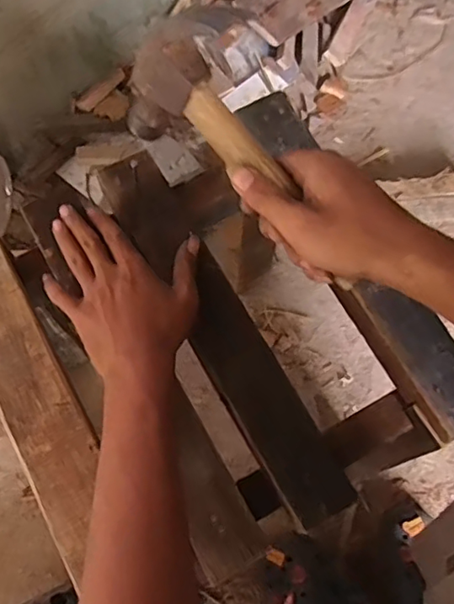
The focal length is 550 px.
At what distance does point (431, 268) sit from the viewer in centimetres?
33.7

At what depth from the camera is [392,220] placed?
355 millimetres

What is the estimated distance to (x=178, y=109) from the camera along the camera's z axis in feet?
1.293

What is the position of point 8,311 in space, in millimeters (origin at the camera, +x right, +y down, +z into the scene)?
(-190, 9, 471)

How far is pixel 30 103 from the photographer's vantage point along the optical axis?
95.2cm

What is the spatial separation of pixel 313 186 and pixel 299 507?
24.7 cm

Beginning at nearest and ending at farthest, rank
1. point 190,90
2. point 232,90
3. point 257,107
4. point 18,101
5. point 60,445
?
1. point 190,90
2. point 60,445
3. point 257,107
4. point 18,101
5. point 232,90

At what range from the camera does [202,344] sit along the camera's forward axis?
0.475m

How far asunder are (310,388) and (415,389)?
0.399 meters

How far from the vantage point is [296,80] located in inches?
41.42

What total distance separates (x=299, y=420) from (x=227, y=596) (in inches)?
17.10

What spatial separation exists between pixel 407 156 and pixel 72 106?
0.618m

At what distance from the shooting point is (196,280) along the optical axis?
48.1cm

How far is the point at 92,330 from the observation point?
0.447 m

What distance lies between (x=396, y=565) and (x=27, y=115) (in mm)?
925

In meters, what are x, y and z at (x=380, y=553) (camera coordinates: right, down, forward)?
(0.216, 0.358, 0.773)

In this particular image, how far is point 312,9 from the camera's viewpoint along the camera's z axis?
42.11 inches

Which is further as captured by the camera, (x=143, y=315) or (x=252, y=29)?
(x=252, y=29)

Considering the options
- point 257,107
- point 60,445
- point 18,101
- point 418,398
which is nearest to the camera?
point 60,445

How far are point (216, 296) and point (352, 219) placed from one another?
0.171 metres

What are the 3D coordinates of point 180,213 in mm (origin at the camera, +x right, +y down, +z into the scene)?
(-45, -85, 536)

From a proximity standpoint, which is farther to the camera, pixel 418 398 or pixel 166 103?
pixel 418 398

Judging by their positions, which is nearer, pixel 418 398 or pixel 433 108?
pixel 418 398
